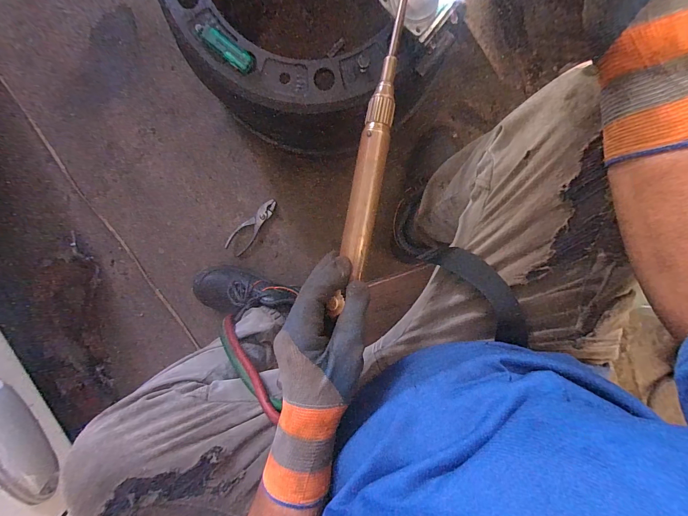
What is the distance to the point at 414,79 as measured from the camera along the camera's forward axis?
643 mm

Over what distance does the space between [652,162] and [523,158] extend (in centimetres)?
10.0

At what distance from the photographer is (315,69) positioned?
16.45 inches

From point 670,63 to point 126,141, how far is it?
0.805 meters

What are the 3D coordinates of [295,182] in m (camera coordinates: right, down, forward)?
(-0.102, -0.158, 0.687)

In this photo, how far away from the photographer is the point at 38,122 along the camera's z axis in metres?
0.645

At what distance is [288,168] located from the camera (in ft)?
2.216

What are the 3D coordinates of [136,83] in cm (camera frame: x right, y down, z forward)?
(-40.9, -34.5, 64.4)

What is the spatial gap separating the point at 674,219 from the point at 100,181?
876mm

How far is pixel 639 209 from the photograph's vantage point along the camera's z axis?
232 millimetres

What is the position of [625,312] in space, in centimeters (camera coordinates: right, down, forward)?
(26.6, 5.1, 30.8)

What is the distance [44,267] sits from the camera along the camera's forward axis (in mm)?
628

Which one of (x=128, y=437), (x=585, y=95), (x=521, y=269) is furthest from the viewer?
(x=128, y=437)

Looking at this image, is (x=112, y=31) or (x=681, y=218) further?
(x=112, y=31)

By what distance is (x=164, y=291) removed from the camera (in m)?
0.738

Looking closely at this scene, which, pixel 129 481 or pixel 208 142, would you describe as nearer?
pixel 129 481

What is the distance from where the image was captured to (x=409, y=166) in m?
0.678

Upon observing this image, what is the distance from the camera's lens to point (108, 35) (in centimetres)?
62.0

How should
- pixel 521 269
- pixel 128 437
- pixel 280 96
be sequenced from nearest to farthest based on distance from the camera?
pixel 521 269 < pixel 128 437 < pixel 280 96

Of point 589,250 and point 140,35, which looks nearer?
point 589,250

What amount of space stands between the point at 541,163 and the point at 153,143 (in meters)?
0.703

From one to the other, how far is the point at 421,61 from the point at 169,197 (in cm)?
58.6

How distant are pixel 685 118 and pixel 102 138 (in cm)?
85.7
